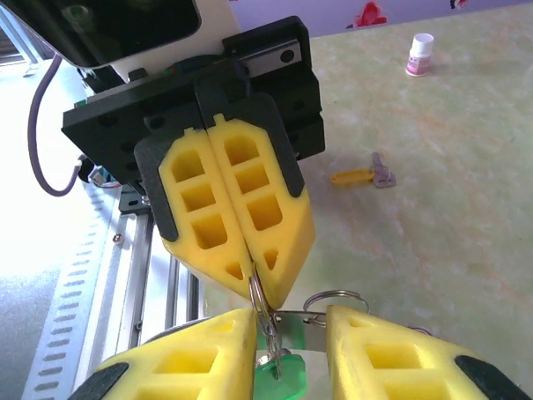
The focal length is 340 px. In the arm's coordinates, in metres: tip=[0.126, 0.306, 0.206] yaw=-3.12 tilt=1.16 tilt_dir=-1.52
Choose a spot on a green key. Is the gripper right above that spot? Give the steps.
Green key: at (291, 387)
Spot straight below the gripper: (295, 348)
Offset right in the image ≈ -0.003 m
Offset up in the image ≈ -0.009 m
Image right, in the arm's axes = (cos(yaw), sin(yaw)) = (cos(-3.12), sin(-3.12)) = (-1.000, -0.022)
Image up, in the arm's axes = (-sin(yaw), cos(yaw)) = (0.022, -1.000)
Move = offset right × image right + offset up × image up = -0.003 × (-1.000, -0.022) + (-0.009) × (0.022, -1.000) = (0.003, 0.009) m
Target = tip + move = (0.126, 0.306) + (0.003, 0.009) = (0.129, 0.315) m
Distance to move = √(0.003² + 0.009²) = 0.009 m
Lined up (within 0.02 m)? 0.009 < 0.02, so yes
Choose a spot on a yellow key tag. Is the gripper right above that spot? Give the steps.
Yellow key tag: at (363, 174)
Spot straight below the gripper: (295, 348)
Offset right in the image ≈ 0.070 m
Offset up in the image ≈ 0.225 m
Image right, in the arm's axes = (cos(yaw), sin(yaw)) = (cos(-3.12), sin(-3.12)) = (-1.000, -0.022)
Image up, in the arm's axes = (-sin(yaw), cos(yaw)) = (0.022, -1.000)
Move = offset right × image right + offset up × image up = 0.070 × (-1.000, -0.022) + 0.225 × (0.022, -1.000) = (-0.065, -0.227) m
Target = tip + move = (0.126, 0.306) + (-0.065, -0.227) = (0.061, 0.079) m
Distance to move = √((-0.065)² + (-0.227)²) = 0.236 m
Lined up (within 0.02 m)? 0.236 ≥ 0.02, so no
